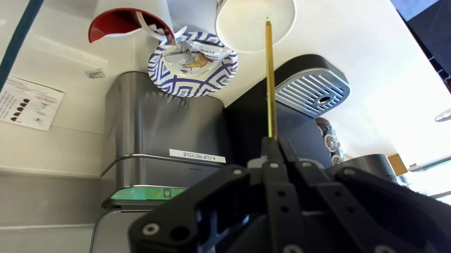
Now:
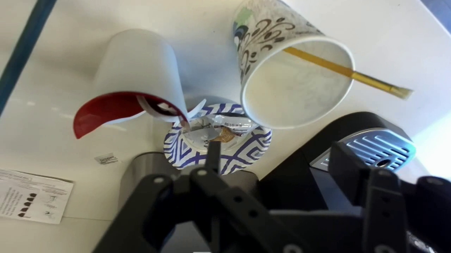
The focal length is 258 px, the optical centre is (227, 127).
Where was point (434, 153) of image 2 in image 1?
[366, 97]
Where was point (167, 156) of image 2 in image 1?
[150, 74]
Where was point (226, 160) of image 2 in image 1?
[199, 84]
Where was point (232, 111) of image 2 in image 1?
[207, 39]
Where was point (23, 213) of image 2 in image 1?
[15, 117]
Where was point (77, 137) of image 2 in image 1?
[90, 41]
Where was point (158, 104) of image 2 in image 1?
[149, 25]
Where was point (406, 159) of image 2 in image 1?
[342, 97]
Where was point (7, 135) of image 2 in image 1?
[7, 40]
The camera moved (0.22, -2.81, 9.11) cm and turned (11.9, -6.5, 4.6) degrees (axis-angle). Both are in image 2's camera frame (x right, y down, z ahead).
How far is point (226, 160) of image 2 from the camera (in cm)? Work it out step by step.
Match in image 1: (199, 84)
Lens distortion: small
Corrected for the turn = (199, 84) rotated by (-11.9, 6.5, -4.6) degrees = (227, 139)
Disparity in y = 139 - 160 = -21 px
Pixels from centre = 139 - 127 = 12 px
Depth = (focal length × move down - pixels from centre × move ahead) / disparity = (258 × (-2.81) - 12 × 9.11) / (-21) = (-724.98 - 109.32) / (-21) = -834.3 / (-21) = 39.7 cm
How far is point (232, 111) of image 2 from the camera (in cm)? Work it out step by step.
Match in image 1: (207, 39)
Lens distortion: small
Corrected for the turn = (207, 39) rotated by (-11.9, 6.5, -4.6) degrees = (232, 96)
Disparity in y = 96 - 111 = -15 px
Pixels from centre = 96 - 127 = -31 px
Depth = (focal length × move down - pixels from centre × move ahead) / disparity = (258 × (-2.81) - (-31) × 9.11) / (-15) = (-724.98 - (-282.41)) / (-15) = -442.57 / (-15) = 29.5 cm
